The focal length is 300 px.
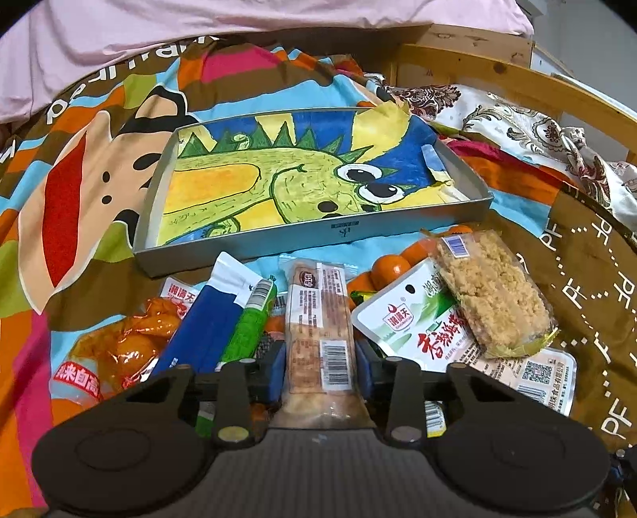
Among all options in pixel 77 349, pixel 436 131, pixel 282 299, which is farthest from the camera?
pixel 436 131

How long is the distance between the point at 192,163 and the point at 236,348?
0.951 feet

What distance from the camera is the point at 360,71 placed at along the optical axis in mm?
538

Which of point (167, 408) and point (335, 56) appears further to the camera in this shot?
point (335, 56)

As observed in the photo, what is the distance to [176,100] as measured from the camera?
1.222 ft

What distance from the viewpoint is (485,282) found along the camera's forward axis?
0.610 ft

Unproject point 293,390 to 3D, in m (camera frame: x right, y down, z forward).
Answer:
(-0.012, 0.049, 0.122)

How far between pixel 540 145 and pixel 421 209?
0.305 meters

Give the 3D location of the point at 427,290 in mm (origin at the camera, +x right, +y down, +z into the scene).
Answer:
(74, 10, 197)

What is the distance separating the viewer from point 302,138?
15.25 inches

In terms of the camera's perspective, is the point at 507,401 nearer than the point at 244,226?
Yes

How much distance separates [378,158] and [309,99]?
0.180 metres

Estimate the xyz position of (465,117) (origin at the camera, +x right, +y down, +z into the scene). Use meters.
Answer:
(0.237, -0.261, 0.392)

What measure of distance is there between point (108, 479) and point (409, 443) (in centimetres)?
6.4

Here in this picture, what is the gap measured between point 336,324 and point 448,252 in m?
0.104

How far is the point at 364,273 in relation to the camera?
23.8cm

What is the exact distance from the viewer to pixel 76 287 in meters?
0.184

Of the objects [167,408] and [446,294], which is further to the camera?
[446,294]

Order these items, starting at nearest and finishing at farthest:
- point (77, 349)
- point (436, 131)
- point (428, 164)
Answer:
point (77, 349), point (428, 164), point (436, 131)

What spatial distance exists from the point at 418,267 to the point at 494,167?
0.747 feet

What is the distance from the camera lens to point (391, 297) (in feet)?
0.614

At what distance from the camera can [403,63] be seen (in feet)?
1.920

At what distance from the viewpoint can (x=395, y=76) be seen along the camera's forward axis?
636 millimetres
